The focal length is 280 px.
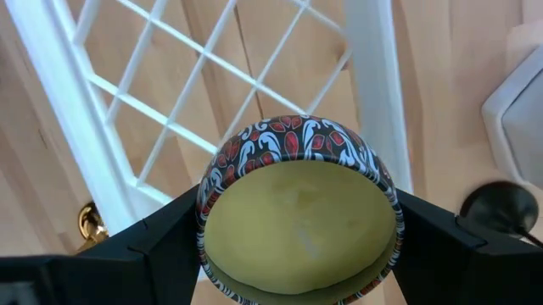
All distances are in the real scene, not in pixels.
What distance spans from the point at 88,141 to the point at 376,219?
0.399 feet

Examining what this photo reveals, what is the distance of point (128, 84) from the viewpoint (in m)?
0.266

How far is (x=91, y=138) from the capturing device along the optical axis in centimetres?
12.2

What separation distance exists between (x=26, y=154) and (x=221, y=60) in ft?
0.774

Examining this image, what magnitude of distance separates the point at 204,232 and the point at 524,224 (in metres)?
0.324

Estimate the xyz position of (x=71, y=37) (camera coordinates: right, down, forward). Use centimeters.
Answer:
(-8.2, -4.7, 11.4)

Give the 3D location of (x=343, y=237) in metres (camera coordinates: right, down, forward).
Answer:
(0.024, 0.028, 0.092)

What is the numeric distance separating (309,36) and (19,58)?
277mm

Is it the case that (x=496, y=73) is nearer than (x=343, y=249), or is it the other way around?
(x=343, y=249)

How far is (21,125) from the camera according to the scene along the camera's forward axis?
285 millimetres

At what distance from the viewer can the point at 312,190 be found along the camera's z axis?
0.286 feet

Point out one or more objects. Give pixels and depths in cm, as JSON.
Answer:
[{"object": "red-patterned candle tin", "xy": [299, 215], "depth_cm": 9.1}]

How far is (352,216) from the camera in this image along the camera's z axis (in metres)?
0.089

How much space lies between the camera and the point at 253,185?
8.6 centimetres

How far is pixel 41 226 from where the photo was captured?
0.320 m

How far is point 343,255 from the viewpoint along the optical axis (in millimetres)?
95

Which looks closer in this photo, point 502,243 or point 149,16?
point 502,243

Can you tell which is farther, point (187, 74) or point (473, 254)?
point (187, 74)
